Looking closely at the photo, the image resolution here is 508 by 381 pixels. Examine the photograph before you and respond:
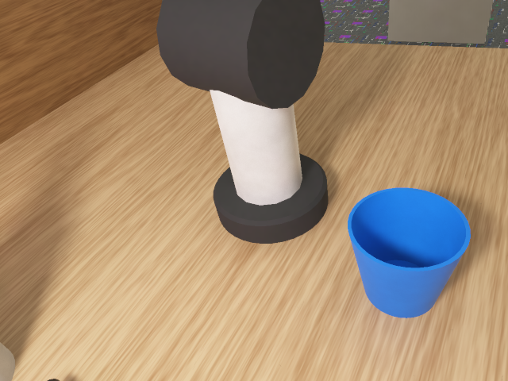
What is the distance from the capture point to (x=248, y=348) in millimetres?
345

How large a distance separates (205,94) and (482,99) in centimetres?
45.3

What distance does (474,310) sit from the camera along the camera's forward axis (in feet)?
1.099

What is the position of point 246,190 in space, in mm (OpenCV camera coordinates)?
(-8, 0, 423)

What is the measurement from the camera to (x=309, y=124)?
0.599 m

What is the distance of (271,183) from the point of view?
0.408 metres

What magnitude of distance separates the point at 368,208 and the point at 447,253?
0.238 feet

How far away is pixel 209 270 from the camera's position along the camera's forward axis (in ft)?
1.371

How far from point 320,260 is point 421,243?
98mm

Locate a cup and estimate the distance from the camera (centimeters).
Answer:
(406, 243), 36.9 centimeters

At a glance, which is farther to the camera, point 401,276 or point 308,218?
point 308,218

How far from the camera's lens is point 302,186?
441mm

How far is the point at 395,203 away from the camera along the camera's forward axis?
0.350 metres

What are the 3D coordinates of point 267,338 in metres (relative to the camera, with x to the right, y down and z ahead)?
(0.012, 0.129, 0.348)

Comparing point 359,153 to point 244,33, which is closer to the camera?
point 244,33

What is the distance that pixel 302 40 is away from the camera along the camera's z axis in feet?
1.081

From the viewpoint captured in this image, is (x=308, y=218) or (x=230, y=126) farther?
(x=308, y=218)

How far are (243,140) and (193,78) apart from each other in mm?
71
